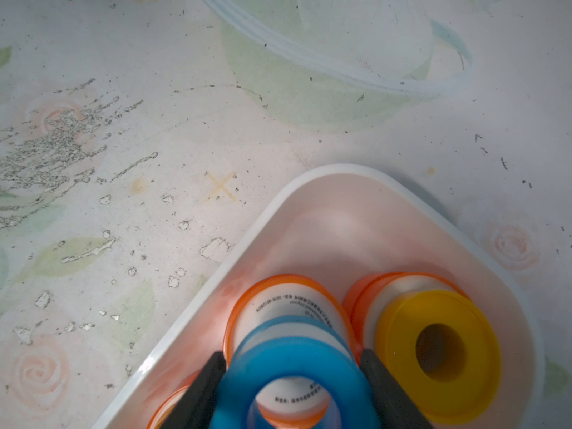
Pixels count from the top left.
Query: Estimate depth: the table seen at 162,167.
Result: 0.200 meters
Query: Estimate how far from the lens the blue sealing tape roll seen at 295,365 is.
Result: 0.076 meters
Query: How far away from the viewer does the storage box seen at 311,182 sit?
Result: 0.135 meters
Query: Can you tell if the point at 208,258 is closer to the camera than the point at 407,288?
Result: no
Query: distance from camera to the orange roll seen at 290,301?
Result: 0.132 meters
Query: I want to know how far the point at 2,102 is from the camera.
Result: 0.205 meters
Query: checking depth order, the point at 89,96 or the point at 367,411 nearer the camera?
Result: the point at 367,411
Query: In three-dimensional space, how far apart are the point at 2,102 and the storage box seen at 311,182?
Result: 0.270 meters
